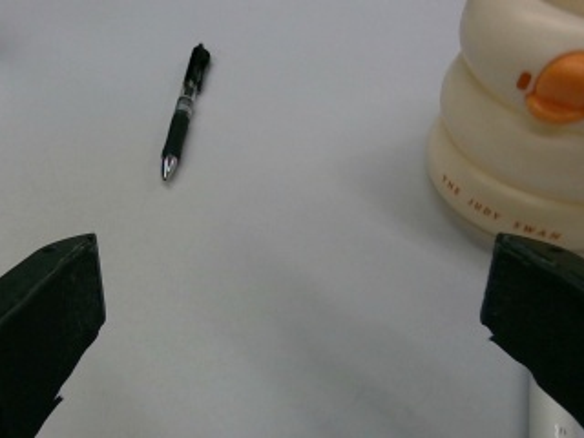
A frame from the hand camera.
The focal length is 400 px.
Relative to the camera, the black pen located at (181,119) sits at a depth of 10 inches.
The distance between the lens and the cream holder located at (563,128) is 6 inches.
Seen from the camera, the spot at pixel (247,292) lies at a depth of 7 inches.
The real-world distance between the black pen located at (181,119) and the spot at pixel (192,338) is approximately 6 inches.
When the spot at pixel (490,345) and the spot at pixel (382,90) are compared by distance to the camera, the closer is the spot at pixel (490,345).
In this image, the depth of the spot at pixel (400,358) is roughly 7 inches.
